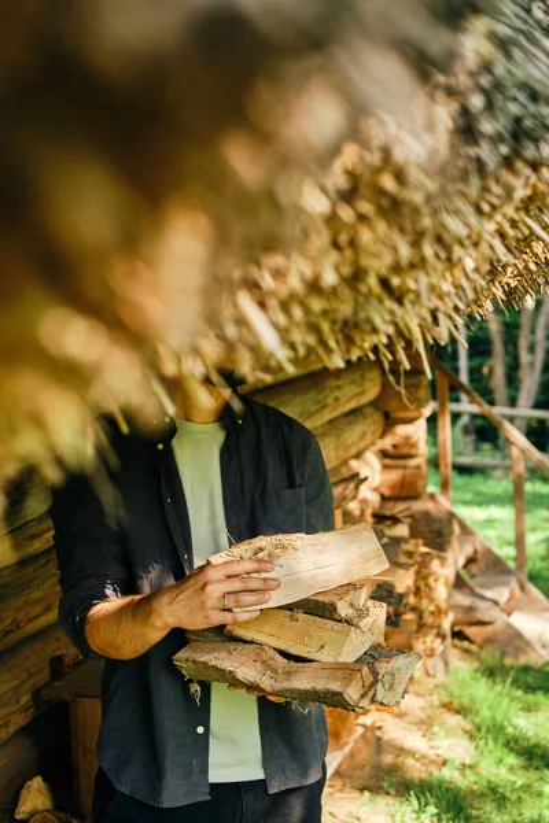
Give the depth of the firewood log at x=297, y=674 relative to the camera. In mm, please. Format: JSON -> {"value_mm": 1798}
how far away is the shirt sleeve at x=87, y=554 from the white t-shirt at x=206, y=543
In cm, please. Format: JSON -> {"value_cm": 21.1}
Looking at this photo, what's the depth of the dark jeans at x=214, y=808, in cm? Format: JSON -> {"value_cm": 197.3}
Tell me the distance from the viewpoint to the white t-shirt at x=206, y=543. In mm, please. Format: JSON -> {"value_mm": 2068}
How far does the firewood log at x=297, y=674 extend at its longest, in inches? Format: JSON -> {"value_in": 13.1}
